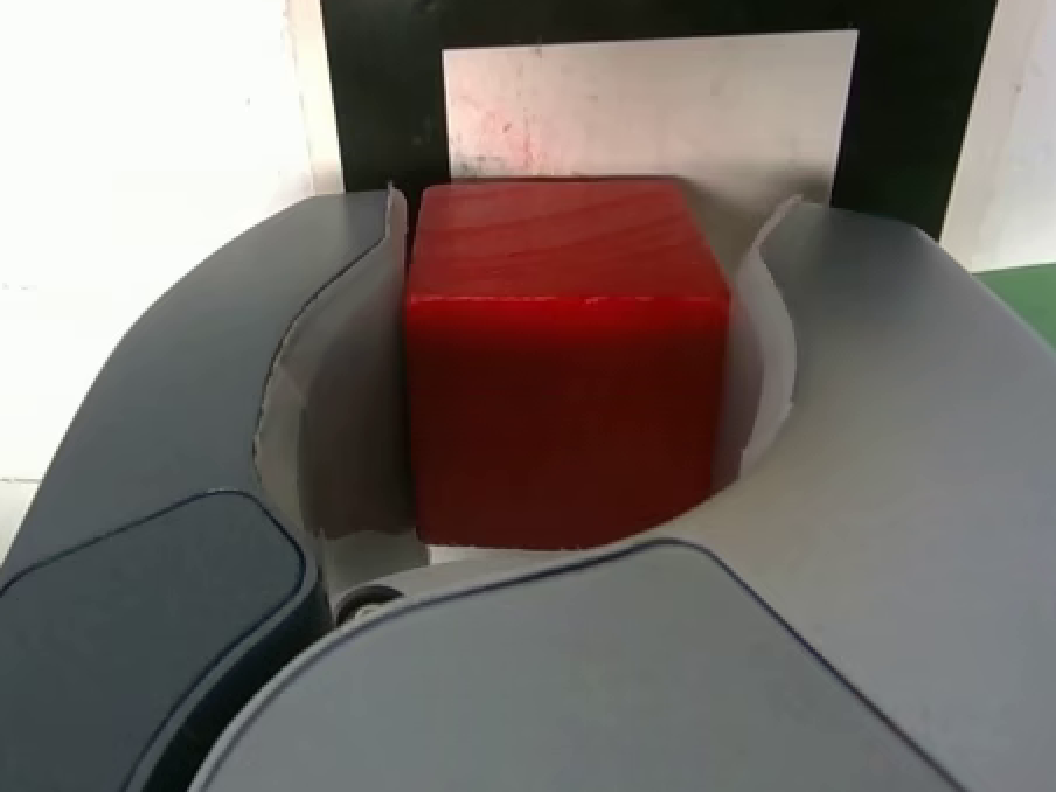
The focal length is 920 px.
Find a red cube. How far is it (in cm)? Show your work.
Location: (564, 300)
Endpoints: (407, 364), (723, 364)
Apparent size = 723 - 407 = 316 px
Physical size ≈ 3.8 cm
Distance = focal length * physical size / apparent size = 920 * 3.8 / 316 = 11.1 cm
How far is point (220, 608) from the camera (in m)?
0.067
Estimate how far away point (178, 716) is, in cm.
6.0
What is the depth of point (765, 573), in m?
0.061
